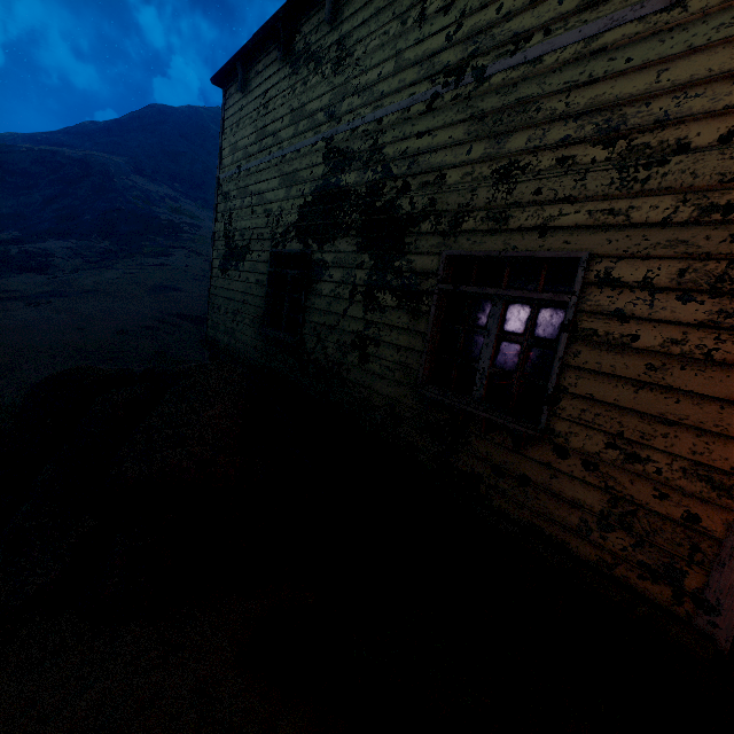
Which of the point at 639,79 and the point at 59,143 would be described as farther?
the point at 59,143

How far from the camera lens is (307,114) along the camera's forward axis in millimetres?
5828

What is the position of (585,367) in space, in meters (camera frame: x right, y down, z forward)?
(1.69, 0.00, 2.84)

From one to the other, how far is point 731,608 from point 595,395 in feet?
4.75

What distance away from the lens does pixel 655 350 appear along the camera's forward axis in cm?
251

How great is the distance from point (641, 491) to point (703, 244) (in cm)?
168

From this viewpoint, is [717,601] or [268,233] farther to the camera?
[268,233]

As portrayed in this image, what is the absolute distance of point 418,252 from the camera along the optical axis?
162 inches

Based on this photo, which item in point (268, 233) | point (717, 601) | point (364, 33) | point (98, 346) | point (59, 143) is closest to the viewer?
point (717, 601)

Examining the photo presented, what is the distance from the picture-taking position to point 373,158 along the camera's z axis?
15.4 feet

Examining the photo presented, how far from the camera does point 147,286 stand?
654 inches

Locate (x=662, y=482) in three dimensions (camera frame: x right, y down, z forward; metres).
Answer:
(2.00, 0.78, 2.49)

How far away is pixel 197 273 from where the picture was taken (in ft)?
63.5

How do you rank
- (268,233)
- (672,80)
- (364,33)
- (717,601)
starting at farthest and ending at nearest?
(268,233)
(364,33)
(672,80)
(717,601)

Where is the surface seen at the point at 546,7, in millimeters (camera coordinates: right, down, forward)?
(1503, -3012, 3074)

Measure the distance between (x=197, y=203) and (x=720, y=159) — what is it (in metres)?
38.8

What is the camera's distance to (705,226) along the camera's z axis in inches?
92.0

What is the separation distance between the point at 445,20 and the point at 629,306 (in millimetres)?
3576

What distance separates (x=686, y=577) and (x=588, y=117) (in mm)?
3354

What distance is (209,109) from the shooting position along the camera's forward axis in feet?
153

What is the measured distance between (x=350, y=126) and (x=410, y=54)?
1.12 m

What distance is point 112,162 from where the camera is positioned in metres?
30.1

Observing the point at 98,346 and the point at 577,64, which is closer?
the point at 577,64
